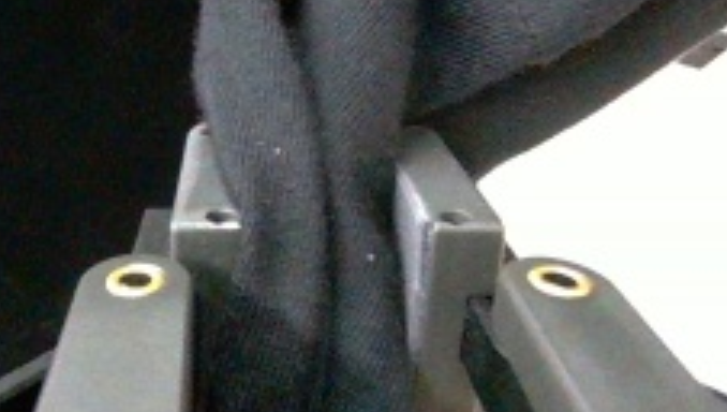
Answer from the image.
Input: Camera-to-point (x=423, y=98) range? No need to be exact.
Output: roughly 4 in
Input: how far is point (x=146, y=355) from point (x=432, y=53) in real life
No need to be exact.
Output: roughly 2 in
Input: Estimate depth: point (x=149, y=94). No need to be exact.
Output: roughly 36 in
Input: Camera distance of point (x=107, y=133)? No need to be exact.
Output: roughly 36 in
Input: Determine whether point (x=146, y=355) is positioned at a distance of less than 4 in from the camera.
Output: yes
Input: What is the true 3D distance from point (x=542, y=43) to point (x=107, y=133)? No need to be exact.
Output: roughly 36 in
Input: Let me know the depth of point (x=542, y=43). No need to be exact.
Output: roughly 4 in
